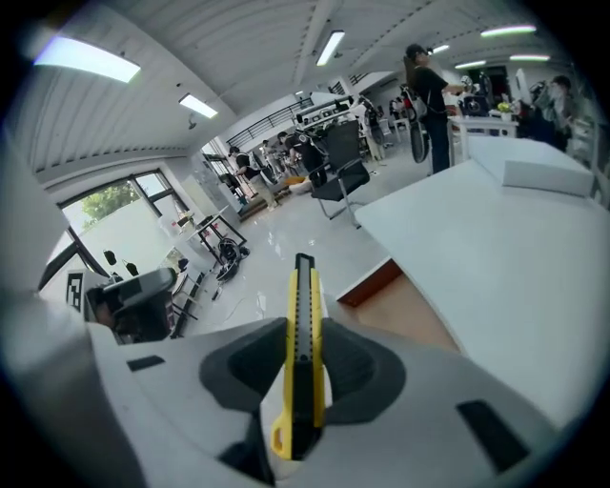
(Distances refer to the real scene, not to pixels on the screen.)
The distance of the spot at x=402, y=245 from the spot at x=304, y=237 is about 5.4 ft.
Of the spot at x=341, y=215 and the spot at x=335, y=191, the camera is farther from the spot at x=341, y=215.
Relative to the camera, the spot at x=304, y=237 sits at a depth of 6.0 ft.
